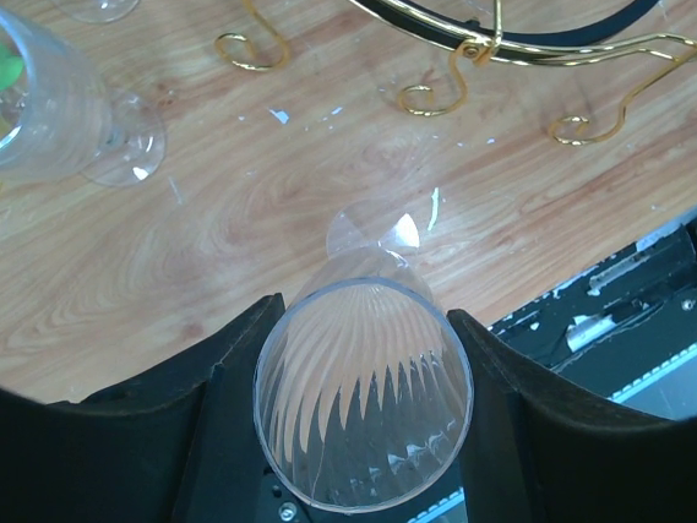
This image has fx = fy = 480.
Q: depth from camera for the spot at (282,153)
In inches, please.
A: 14.1 in.
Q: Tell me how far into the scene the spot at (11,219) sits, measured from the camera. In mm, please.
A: 337 mm.
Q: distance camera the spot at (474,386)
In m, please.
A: 0.110 m.
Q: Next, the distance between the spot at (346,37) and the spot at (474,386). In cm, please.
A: 31.4 cm.
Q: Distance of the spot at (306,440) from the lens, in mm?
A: 122 mm.
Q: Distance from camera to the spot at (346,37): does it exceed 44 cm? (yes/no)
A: No.
